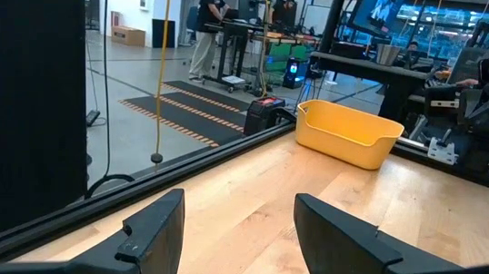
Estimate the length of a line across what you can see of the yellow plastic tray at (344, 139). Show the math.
Actual size ≈ 18.4 cm
Edge pixels: (298, 118), (390, 148)
Apparent size = √((390 − 298)² + (148 − 118)²) = 97 px
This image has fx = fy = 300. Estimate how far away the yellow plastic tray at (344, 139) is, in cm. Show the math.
Distance from the camera = focal length × actual size ÷ apparent size = 300 × 18.4 ÷ 97 = 56.9 cm
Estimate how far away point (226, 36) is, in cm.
421.4
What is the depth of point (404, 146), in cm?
71.2
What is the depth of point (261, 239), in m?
0.345
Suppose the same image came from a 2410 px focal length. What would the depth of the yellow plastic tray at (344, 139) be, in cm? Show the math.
Distance from the camera = focal length × actual size ÷ apparent size = 2410 × 18.4 ÷ 97 = 457.2 cm
